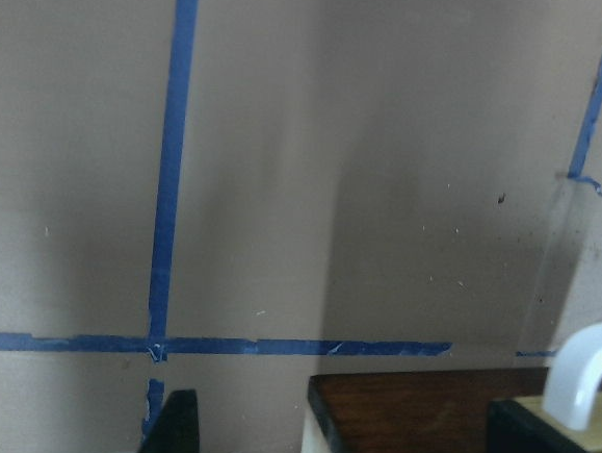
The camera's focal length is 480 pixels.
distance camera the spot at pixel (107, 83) 23.0 centimetres
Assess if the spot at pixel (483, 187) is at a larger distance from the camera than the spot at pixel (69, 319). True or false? true
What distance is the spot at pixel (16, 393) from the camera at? 25.7 centimetres
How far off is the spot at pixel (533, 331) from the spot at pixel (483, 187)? 11.4 centimetres
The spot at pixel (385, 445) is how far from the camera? 20.9 centimetres
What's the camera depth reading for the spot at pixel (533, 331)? 32.9 centimetres
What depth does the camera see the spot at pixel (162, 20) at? 22.9 centimetres
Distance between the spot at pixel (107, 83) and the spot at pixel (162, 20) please 4.0 centimetres
